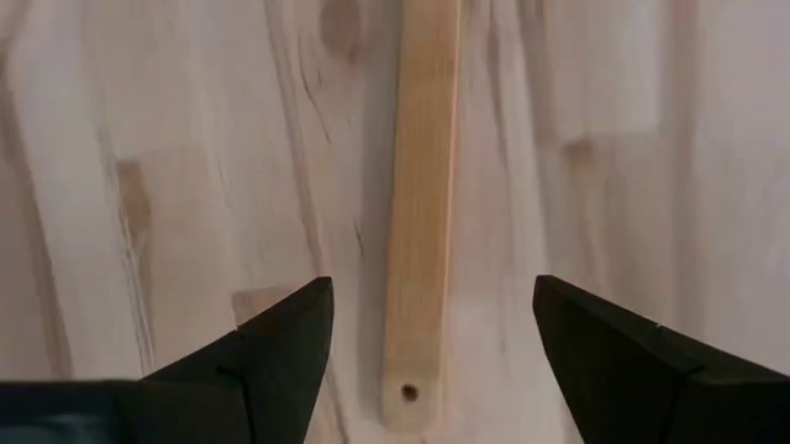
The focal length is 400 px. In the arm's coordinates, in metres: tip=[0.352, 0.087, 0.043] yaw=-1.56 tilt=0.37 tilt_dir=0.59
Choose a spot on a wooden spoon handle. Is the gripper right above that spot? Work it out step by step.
Wooden spoon handle: pixel (417, 247)
Where the gripper would land: (456, 261)
Error right in the image ~ -0.015 m
Error up in the image ~ 0.005 m
Image right, in the arm's axes = (cos(yaw), sin(yaw)) = (cos(-1.56), sin(-1.56)) = (0.011, -1.000)
Image up, in the arm's axes = (-sin(yaw), cos(yaw)) = (1.000, 0.011)
Move = error right * image right + error up * image up = -0.015 * (0.011, -1.000) + 0.005 * (1.000, 0.011) = (0.005, 0.015) m
New position = tip + move = (0.352, 0.087) + (0.005, 0.015) = (0.357, 0.102) m
Length of the move = sqrt(0.005**2 + 0.015**2) = 0.016 m
Lined up (within 0.02 m)? 0.016 < 0.02, so yes
